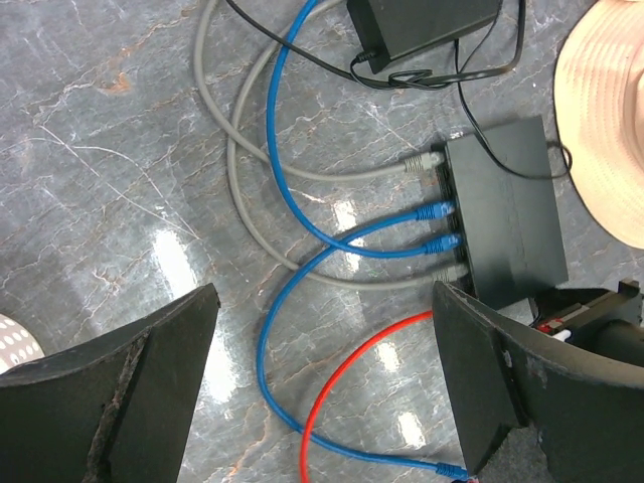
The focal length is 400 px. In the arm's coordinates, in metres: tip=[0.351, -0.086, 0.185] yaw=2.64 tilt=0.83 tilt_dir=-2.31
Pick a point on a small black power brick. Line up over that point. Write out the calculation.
Small black power brick: at (394, 29)
Where the gripper would land: (272, 250)
Gap right in the picture ~ 0.087 m
Gap up in the picture ~ 0.163 m
Picture right, in the arm's axes = (cos(yaw), sin(yaw)) = (cos(2.64), sin(2.64)) = (-0.877, 0.481)
Picture up, in the arm's axes = (-sin(yaw), cos(yaw)) = (-0.481, -0.877)
Move = gap right * picture right + gap up * picture up = 0.087 * (-0.877, 0.481) + 0.163 * (-0.481, -0.877) = (-0.155, -0.101) m
Target = tip + move = (0.351, -0.086) + (-0.155, -0.101) = (0.196, -0.187) m
Distance to move = sqrt((-0.155)**2 + (-0.101)**2) = 0.185 m
Lined up to begin with (within 0.02 m)? 0.185 >= 0.02, so no
